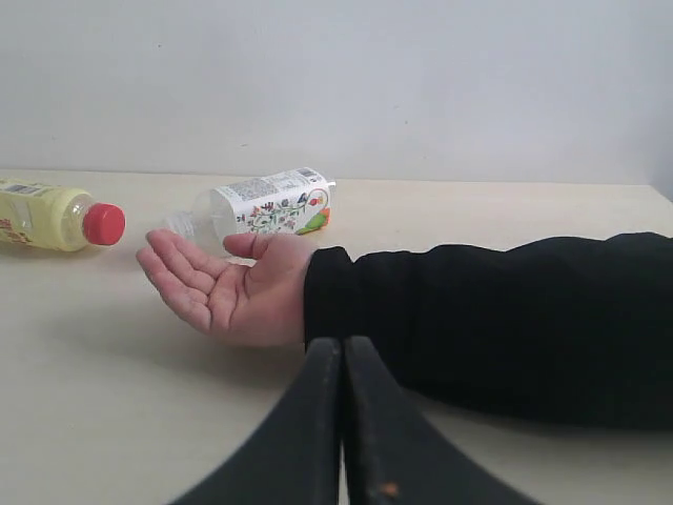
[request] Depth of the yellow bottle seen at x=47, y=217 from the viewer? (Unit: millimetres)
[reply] 471 millimetres
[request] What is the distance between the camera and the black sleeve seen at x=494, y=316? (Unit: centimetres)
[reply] 28.8 centimetres
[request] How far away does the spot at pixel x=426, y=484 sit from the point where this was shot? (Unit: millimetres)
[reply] 64 millimetres
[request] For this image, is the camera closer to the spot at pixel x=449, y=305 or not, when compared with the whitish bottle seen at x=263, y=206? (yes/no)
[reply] Yes
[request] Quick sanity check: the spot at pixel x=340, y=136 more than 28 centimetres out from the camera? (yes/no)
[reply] Yes
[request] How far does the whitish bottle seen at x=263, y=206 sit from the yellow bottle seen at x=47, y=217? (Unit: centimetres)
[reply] 19.2 centimetres
